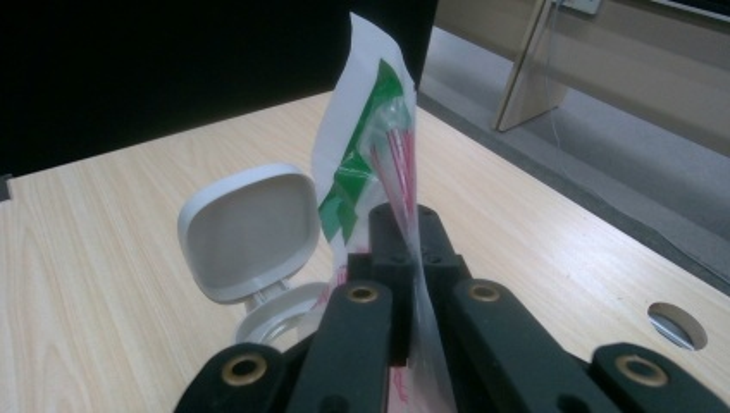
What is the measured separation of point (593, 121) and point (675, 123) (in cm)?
80.0

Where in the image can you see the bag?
[371,147]

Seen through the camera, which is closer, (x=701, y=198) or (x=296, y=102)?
(x=296, y=102)

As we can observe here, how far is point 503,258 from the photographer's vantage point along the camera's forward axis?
39.5 cm

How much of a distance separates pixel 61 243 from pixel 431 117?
1.629 ft

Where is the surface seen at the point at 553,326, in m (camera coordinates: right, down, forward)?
(0.172, 0.109, 0.340)

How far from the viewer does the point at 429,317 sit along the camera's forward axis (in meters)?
0.075

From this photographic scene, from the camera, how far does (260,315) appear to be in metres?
0.211

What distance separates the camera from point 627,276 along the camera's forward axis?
1.290 ft

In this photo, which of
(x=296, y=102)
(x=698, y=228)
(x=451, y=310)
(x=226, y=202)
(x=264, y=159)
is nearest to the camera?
(x=451, y=310)

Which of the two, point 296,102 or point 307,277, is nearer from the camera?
point 307,277

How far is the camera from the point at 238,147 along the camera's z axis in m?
0.489

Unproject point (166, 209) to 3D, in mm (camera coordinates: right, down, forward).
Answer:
(-212, 2, 399)

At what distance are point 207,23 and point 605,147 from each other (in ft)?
6.662

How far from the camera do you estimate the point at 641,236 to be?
1500 millimetres

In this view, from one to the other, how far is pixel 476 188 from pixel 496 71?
7.475 feet

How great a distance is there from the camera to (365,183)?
0.125m

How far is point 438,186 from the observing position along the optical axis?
473 millimetres
